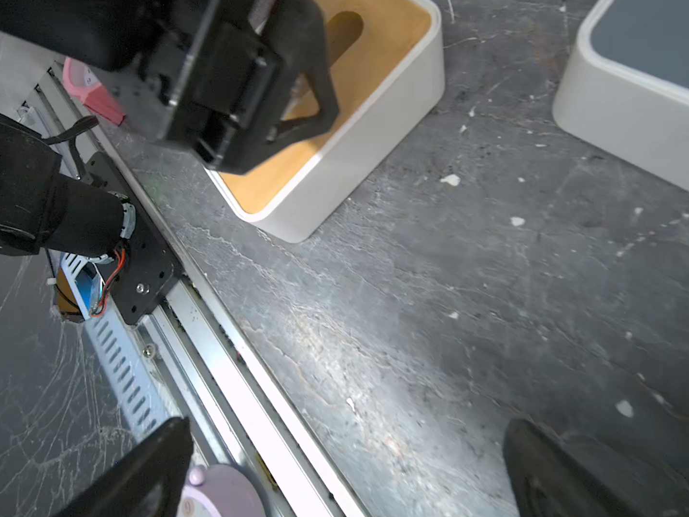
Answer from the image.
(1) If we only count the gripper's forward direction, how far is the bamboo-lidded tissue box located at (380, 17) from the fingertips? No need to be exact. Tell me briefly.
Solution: 7 inches from the fingertips.
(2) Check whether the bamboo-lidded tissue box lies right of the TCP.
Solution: Yes
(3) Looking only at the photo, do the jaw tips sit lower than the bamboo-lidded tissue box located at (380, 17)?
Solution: Yes.
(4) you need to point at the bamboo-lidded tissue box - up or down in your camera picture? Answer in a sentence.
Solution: Go up to aim at the bamboo-lidded tissue box.
